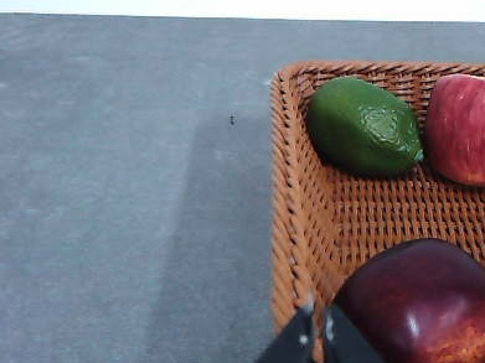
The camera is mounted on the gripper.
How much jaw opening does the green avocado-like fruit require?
5.8 cm
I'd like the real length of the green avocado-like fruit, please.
8.1 cm
